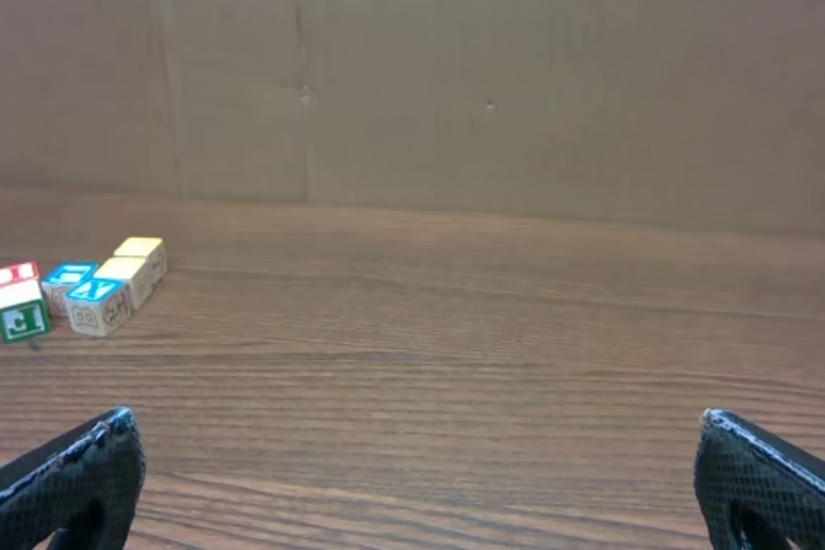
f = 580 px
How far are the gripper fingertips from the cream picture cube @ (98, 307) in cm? 38.3
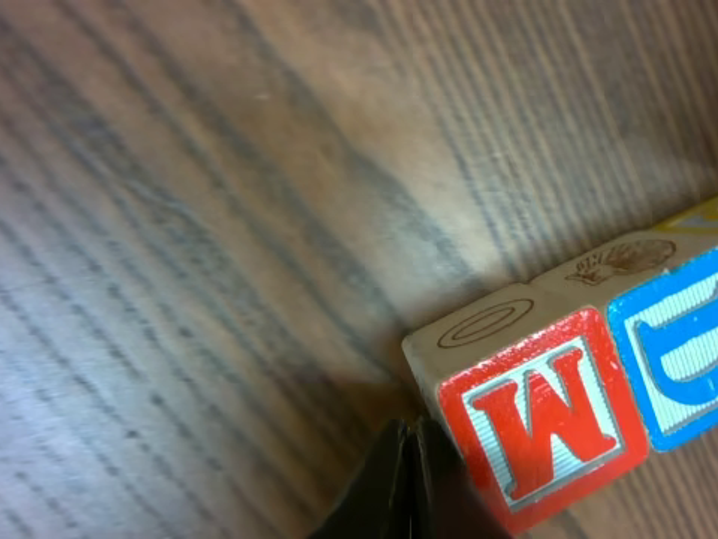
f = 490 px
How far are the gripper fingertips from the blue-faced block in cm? 5.7
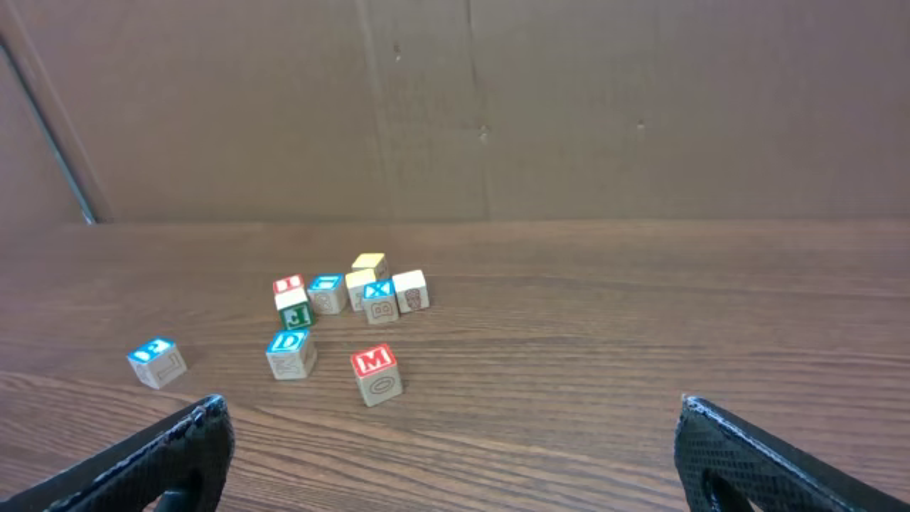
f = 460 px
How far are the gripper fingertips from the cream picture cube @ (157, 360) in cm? 40.4
